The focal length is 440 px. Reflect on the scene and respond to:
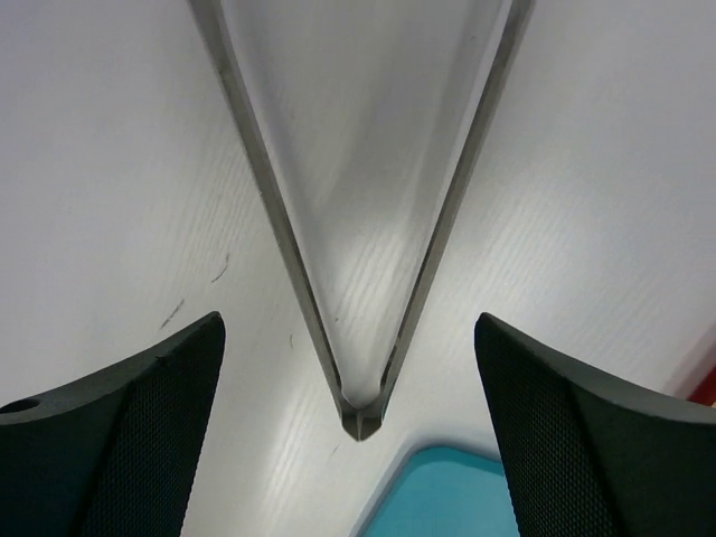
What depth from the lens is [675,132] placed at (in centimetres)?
18.4

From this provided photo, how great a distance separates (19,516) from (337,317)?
0.563 ft

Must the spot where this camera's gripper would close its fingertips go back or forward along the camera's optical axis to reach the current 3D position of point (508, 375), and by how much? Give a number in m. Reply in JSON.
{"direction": "back", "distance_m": 0.025}

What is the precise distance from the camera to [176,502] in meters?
0.11

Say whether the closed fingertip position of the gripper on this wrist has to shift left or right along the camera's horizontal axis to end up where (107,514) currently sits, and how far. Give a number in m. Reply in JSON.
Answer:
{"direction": "left", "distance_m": 0.044}

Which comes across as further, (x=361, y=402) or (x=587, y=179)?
(x=361, y=402)

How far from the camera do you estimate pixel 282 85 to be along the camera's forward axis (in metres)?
0.18

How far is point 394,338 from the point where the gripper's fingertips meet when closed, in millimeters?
89

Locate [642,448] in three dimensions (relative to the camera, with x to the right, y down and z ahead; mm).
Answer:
(44, 27, 67)

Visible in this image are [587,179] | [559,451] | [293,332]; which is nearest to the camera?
[559,451]

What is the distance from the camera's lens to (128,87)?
187 millimetres

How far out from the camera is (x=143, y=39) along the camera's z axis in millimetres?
179

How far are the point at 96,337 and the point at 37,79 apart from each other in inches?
5.20

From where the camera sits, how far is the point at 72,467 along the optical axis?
70 millimetres

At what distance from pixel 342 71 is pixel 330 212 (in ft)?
0.20

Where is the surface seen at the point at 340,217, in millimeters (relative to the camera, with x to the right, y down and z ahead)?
(-9, -25, 207)

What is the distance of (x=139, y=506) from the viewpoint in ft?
0.30

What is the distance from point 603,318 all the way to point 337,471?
0.597 ft

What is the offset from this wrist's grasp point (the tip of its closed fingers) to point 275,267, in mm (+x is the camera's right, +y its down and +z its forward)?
(-38, -20, 70)

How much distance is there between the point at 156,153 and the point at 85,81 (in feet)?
0.13

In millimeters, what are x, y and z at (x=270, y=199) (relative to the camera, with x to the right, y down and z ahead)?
(-41, -33, 205)

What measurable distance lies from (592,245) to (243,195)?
16.6cm

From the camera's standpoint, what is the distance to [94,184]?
20.6 cm

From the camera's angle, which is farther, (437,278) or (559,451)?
(437,278)

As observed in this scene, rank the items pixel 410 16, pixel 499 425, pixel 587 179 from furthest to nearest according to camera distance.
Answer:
pixel 587 179 → pixel 410 16 → pixel 499 425

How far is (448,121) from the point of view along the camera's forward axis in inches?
7.36

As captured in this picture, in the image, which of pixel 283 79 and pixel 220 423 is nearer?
pixel 283 79
